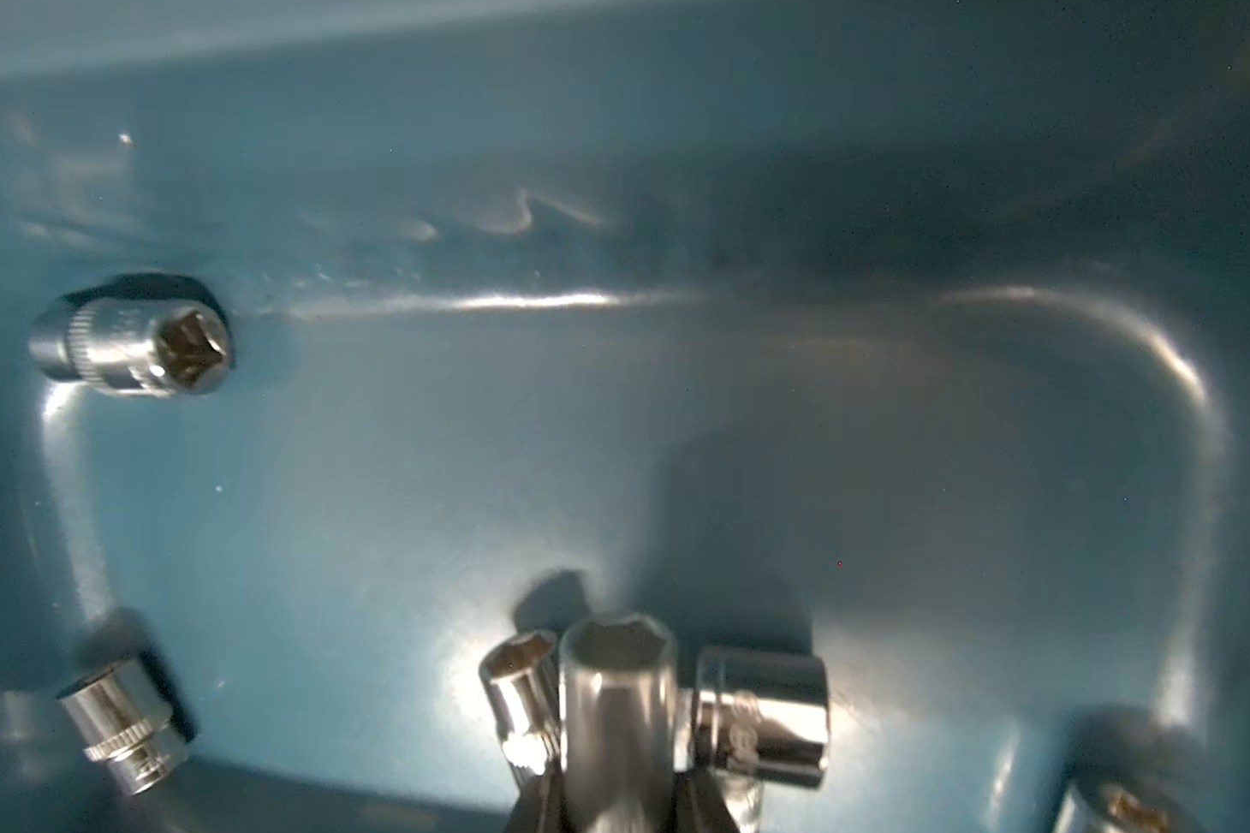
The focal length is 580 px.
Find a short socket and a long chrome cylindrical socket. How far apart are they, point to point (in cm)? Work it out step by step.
Short socket: at (116, 708), depth ≈ 12.9 cm
Long chrome cylindrical socket: at (619, 690), depth ≈ 7.5 cm
Difference in the image plane ≈ 11.6 cm
Depth difference = 12.9 - 7.5 = 5.4 cm
Straight-line distance = sqrt(difference in the image plane^2 + depth difference^2) = sqrt(11.6^2 + 5.4^2) = 12.8 cm
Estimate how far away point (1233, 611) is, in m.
0.09
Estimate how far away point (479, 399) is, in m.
0.10
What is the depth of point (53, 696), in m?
0.13
